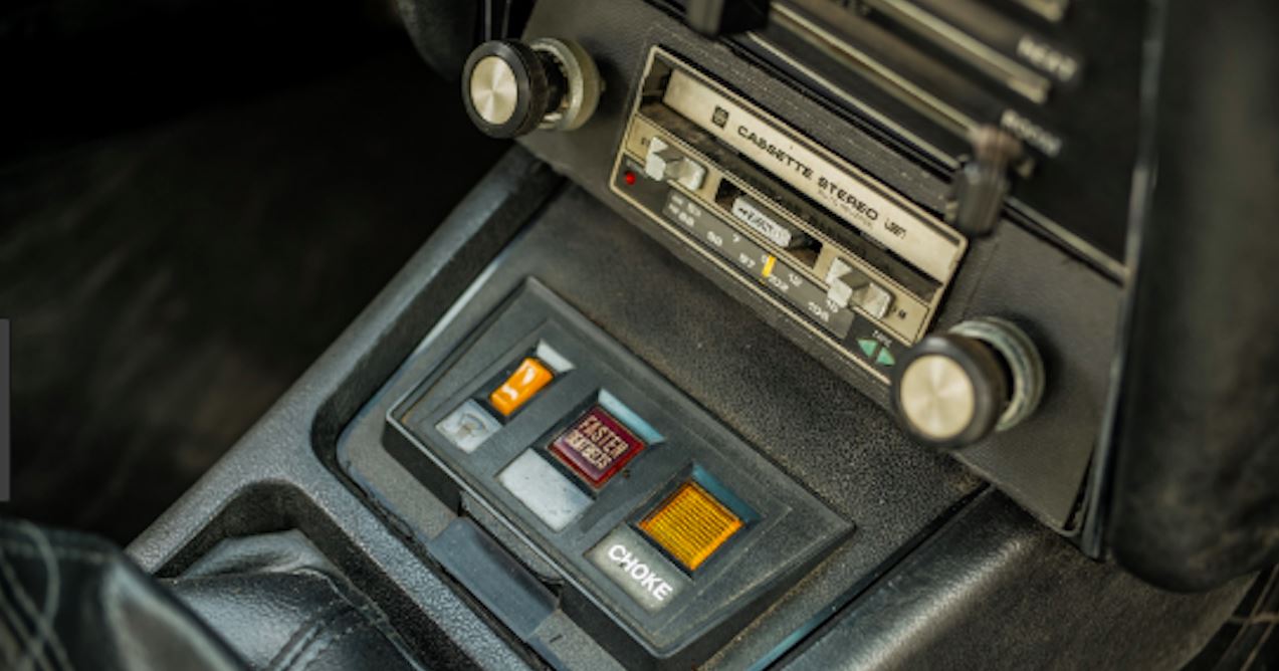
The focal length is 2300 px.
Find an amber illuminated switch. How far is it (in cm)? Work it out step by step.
Position in the image: (691, 525)
Edges: (640, 526), (740, 523)
Size in the image = sqrt((740 - 640)^2 + (526 - 523)^2) = 100 px
Actual size: about 2.8 cm
Depth = focal length * actual size / size in the image = 2300 * 2.8 / 100 = 64.4 cm
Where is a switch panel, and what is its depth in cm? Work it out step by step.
Position in the image: (610, 483)
Edges: (445, 365), (776, 595)
Size in the image = sqrt((776 - 445)^2 + (595 - 365)^2) = 403 px
Actual size: about 11.4 cm
Depth = focal length * actual size / size in the image = 2300 * 11.4 / 403 = 65.1 cm
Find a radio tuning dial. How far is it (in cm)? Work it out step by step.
Position in the image: (968, 384)
Edges: (897, 413), (1039, 355)
Size in the image = sqrt((1039 - 897)^2 + (413 - 355)^2) = 153 px
Actual size: about 3.9 cm
Depth = focal length * actual size / size in the image = 2300 * 3.9 / 153 = 58.6 cm
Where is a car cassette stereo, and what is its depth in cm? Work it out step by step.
Position in the image: (786, 214)
Edges: (635, 106), (931, 321)
Size in the image = sqrt((931 - 635)^2 + (321 - 106)^2) = 366 px
Actual size: about 10.1 cm
Depth = focal length * actual size / size in the image = 2300 * 10.1 / 366 = 63.5 cm
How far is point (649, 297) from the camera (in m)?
0.689
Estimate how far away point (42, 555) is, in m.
0.492
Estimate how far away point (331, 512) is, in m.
0.678
